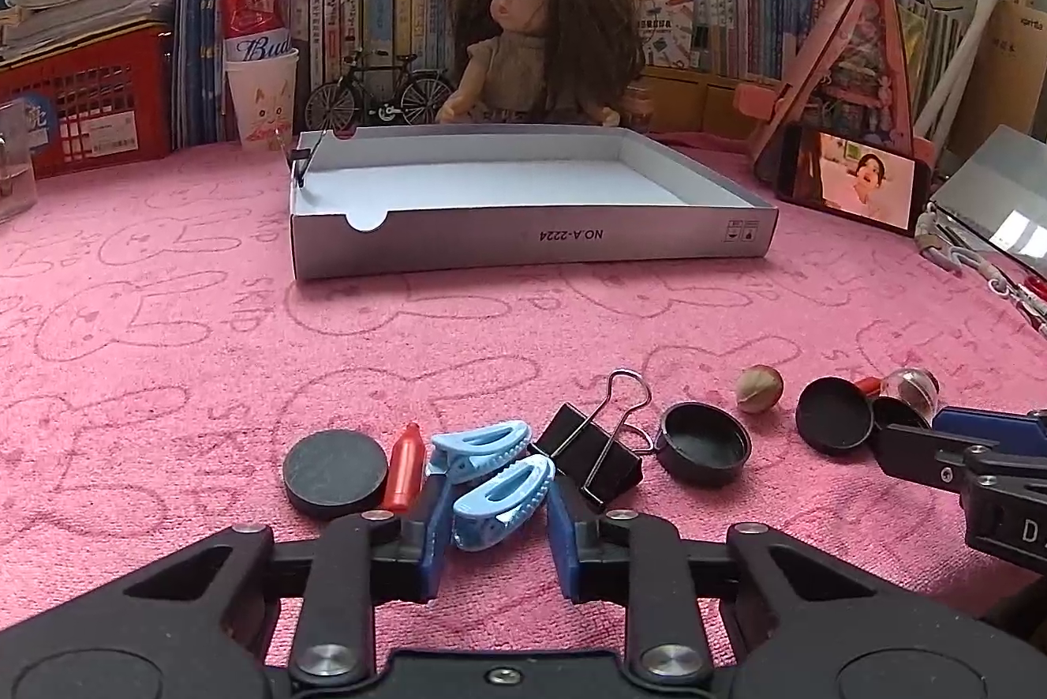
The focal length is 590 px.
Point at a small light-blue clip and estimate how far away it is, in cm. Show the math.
Location: (491, 510)
Opposite edges: (489, 479), (519, 526)
Apparent size = sqrt((519 - 489)**2 + (526 - 479)**2) = 56 px
Real size ~ 1.5 cm
Distance from the camera = focal length * real size / apparent size = 590 * 1.5 / 56 = 15.8 cm
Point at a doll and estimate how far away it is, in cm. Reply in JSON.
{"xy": [544, 25], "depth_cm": 51.1}
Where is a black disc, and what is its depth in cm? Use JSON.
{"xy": [334, 471], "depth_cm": 17.2}
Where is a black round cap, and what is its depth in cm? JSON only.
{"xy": [702, 442], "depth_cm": 20.0}
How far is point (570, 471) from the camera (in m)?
0.183
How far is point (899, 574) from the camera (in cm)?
15.2
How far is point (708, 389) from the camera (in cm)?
23.8
